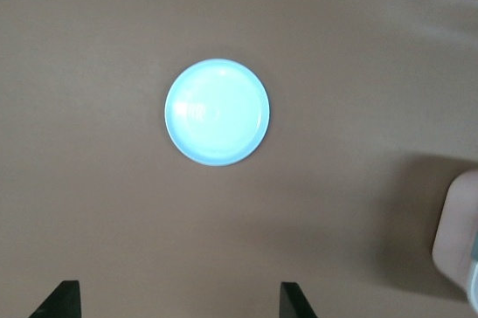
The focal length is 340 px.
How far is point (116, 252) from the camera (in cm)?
65.9
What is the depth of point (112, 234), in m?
0.656
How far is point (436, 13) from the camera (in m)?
0.575
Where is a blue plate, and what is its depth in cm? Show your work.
Position in the image: (217, 103)
Endpoints: (217, 58), (217, 165)
Apparent span = 165 - 58 = 107 px
True span ≈ 18.8 cm
Distance from the camera = focal length * true span / apparent span = 340 * 18.8 / 107 = 59.7 cm
